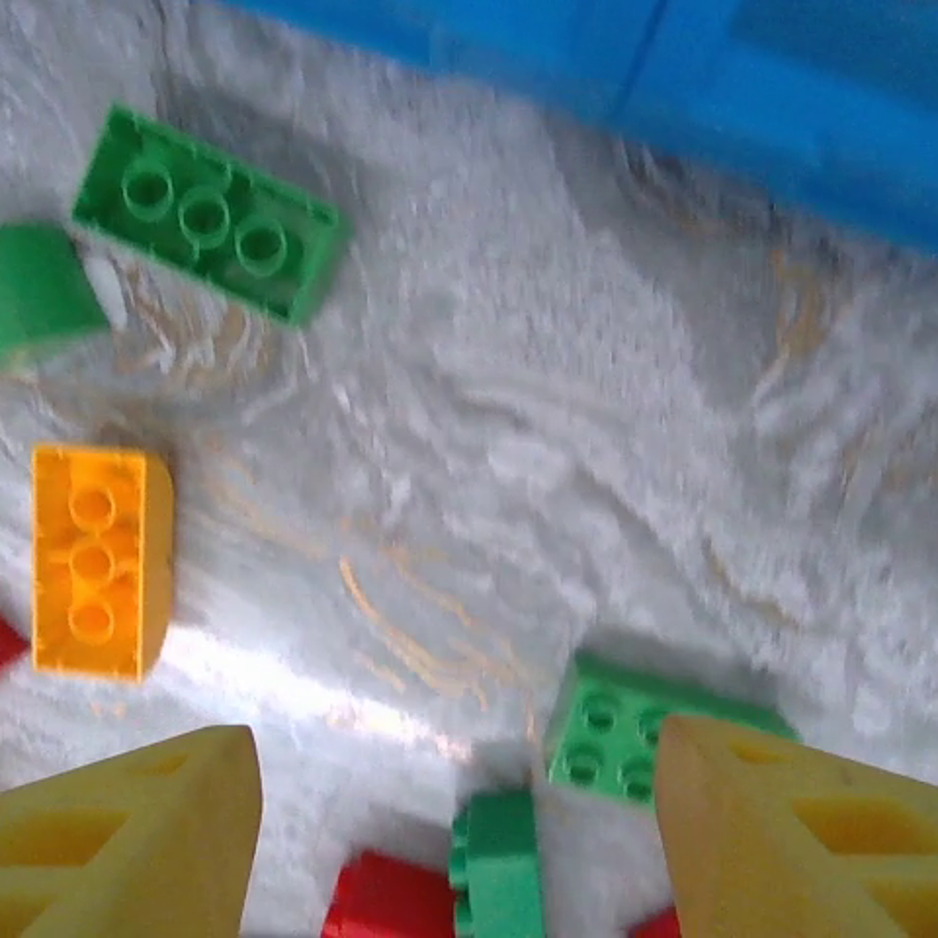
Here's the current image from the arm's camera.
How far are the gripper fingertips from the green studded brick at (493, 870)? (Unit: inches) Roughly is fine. 5 inches
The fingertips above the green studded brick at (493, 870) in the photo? Yes
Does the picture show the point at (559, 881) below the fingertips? Yes
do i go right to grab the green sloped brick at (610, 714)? Yes
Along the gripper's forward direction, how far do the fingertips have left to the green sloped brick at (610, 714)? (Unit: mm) 89 millimeters
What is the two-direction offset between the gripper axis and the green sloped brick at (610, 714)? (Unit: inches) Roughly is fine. Right: 2 inches / down: 3 inches
